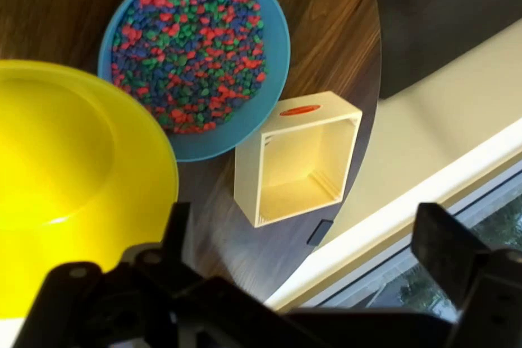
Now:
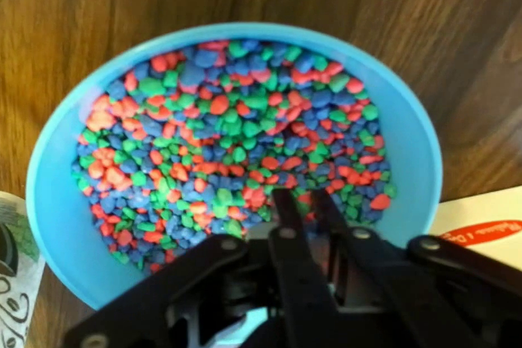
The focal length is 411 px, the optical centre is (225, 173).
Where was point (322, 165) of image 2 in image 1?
[234, 55]
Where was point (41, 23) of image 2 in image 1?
out of view
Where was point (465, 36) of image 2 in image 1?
[293, 2]
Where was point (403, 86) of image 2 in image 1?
[278, 4]
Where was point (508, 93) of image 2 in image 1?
[311, 36]
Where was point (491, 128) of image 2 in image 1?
[304, 56]
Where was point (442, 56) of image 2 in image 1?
[284, 11]
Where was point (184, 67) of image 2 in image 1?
out of view
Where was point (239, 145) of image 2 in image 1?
[199, 34]
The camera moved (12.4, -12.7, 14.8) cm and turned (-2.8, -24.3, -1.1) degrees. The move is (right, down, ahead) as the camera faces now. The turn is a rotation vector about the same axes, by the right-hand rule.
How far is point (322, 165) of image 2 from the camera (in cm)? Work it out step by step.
Same point in image 1: (234, 55)
Lens distortion: small
With the camera's turn undone = (234, 55) rotated by (2.8, 24.3, 1.1) degrees = (426, 20)
Parallax in y = 20 - 165 = -145 px
Pixels from centre = 20 - 173 = -153 px
Depth = (focal length × move down - pixels from centre × move ahead) / parallax = (411 × (-12.7) - (-153) × 14.8) / (-145) = (-5219.7 - (-2264.4)) / (-145) = -2955.3 / (-145) = 20.4 cm
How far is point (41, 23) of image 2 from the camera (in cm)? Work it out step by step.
Same point in image 1: out of view, so can't triangulate
Estimated depth ≈ 18.9 cm
